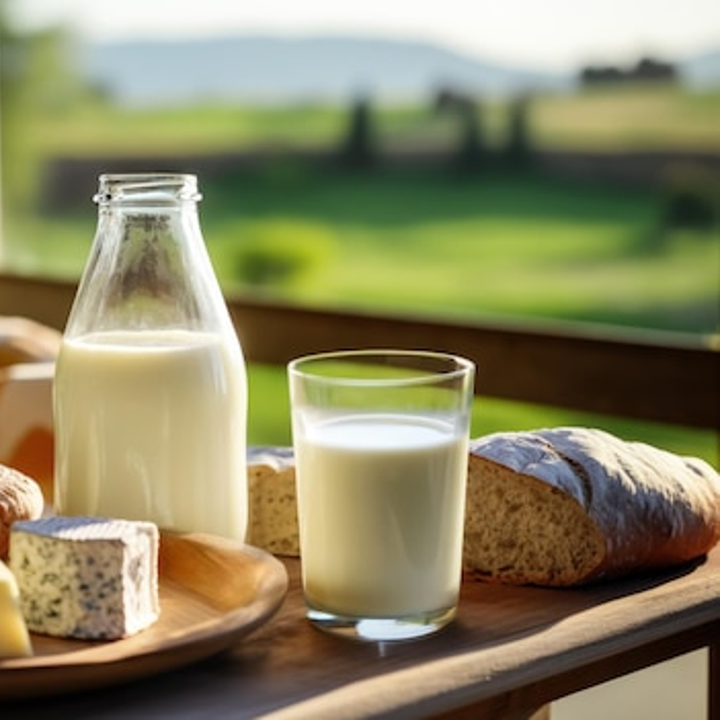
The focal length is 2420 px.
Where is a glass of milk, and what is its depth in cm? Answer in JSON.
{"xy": [380, 489], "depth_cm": 99.4}
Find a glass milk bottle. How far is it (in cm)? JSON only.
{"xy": [150, 372], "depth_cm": 106.3}
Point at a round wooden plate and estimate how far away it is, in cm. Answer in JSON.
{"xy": [58, 663], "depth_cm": 92.2}
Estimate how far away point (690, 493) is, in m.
1.105
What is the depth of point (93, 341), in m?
1.083
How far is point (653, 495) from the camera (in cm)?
109.0
